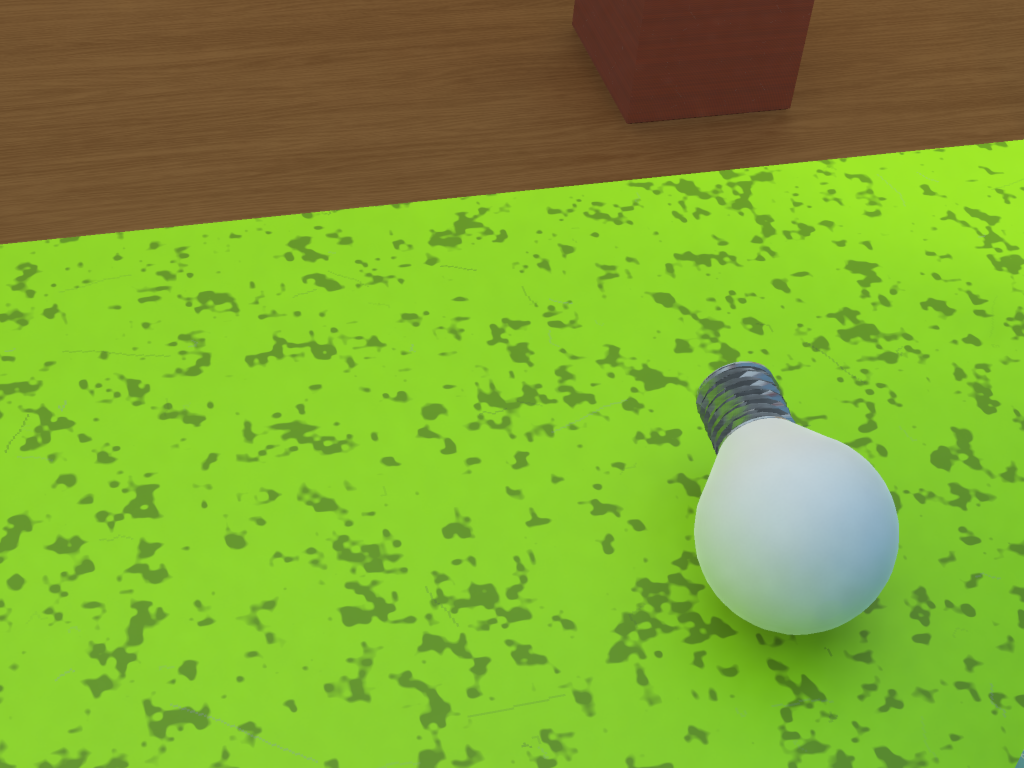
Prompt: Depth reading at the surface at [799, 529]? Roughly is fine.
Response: 18 in

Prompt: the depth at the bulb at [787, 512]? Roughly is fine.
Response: 18 in

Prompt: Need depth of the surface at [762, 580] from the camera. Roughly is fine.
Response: 18 in

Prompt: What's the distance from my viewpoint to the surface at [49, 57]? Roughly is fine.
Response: 85 in

